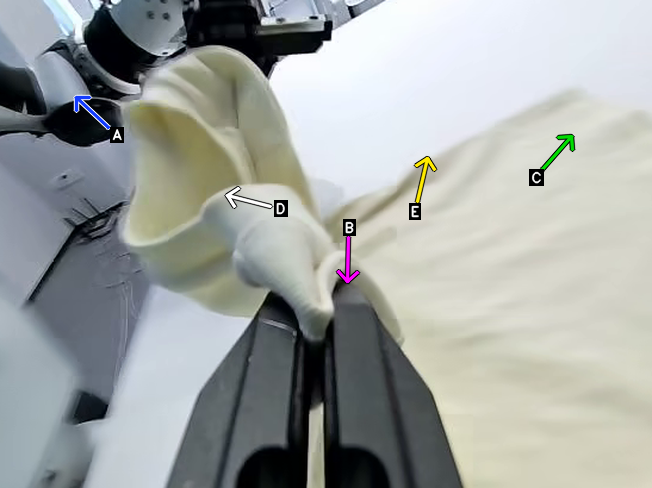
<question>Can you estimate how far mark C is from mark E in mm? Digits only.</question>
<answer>104</answer>
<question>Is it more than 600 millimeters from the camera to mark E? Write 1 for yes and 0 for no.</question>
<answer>0</answer>
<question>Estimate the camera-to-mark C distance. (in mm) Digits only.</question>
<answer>271</answer>
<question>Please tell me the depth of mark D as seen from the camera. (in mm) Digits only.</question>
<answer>96</answer>
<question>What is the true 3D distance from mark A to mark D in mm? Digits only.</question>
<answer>308</answer>
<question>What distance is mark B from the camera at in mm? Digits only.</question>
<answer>85</answer>
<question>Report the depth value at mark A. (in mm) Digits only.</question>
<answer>313</answer>
